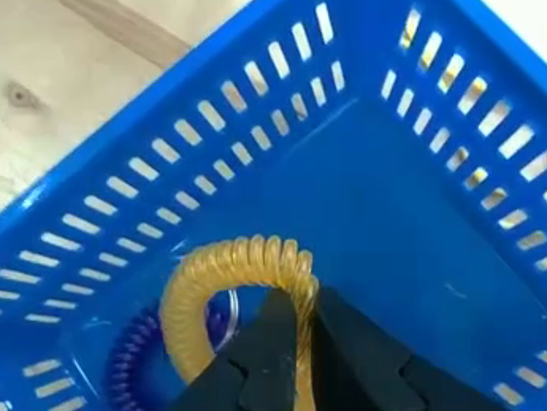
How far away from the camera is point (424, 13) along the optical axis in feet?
0.379

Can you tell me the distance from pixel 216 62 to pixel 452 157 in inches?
2.86

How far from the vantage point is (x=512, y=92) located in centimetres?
10.7

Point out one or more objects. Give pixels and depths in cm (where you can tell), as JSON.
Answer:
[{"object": "blue bin", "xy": [503, 329], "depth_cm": 14.6}, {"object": "orange ring", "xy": [233, 300]}]

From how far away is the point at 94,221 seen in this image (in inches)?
5.16

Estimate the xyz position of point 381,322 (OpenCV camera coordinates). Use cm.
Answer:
(3.2, 3.5, 15.3)

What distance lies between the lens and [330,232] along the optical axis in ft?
0.521

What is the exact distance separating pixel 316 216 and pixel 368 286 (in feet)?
0.087

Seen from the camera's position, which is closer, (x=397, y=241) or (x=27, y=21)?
(x=397, y=241)

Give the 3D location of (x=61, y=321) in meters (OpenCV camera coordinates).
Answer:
(-0.066, 0.036, 0.158)

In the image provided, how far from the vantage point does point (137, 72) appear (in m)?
0.182

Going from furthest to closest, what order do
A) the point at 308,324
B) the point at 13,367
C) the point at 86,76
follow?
the point at 86,76 > the point at 13,367 > the point at 308,324

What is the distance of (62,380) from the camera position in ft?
0.509

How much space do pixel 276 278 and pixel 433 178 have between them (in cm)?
6.9

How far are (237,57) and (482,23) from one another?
0.052m

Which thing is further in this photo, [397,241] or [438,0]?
[397,241]

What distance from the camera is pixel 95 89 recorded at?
18.4 cm

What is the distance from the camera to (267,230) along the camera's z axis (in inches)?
6.36
